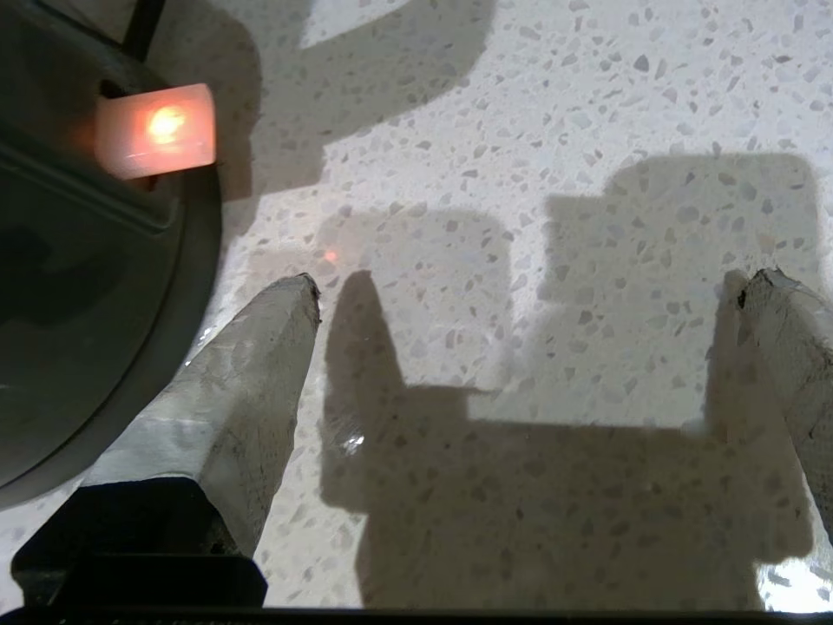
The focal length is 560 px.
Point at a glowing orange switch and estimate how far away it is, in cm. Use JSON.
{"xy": [154, 130], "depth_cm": 12.1}
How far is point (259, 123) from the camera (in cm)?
16.8
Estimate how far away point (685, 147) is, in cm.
14.7
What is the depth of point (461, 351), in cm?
14.5
